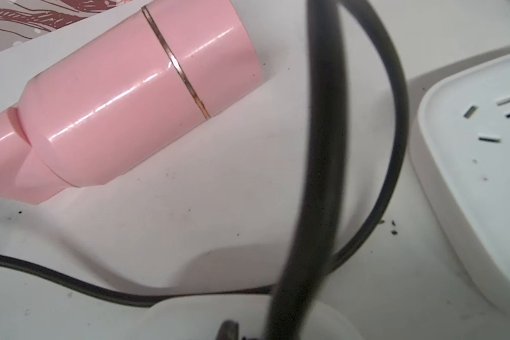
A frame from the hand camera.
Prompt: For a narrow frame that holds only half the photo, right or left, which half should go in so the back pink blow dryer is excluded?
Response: Right

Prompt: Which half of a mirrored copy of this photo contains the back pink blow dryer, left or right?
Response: Right

